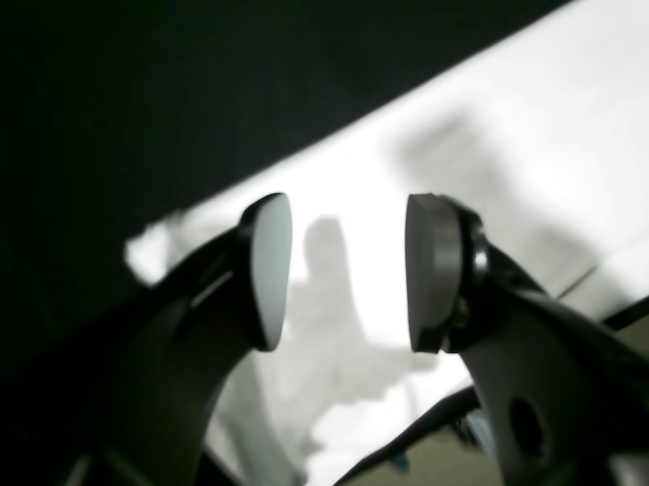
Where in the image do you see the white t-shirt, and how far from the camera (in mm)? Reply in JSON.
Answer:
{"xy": [526, 136], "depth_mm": 225}

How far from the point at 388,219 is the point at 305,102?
8.8cm

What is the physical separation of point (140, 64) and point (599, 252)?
0.304 meters

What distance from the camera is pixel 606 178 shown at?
0.220m

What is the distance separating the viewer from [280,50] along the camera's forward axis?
0.770ft

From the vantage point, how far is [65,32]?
0.236 meters

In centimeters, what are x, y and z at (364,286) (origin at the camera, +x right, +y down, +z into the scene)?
(2.3, 2.5, 21.2)

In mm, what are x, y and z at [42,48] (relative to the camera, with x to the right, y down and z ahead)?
(-168, -117, 234)

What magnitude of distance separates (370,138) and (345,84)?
3.8 centimetres

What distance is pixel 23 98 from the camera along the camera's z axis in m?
0.230

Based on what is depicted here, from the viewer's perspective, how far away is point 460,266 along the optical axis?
3.07 inches

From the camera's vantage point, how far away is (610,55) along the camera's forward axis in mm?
231

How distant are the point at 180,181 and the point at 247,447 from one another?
0.154 m

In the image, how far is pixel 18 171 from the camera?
0.734 ft

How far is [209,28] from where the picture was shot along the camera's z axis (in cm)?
23.7
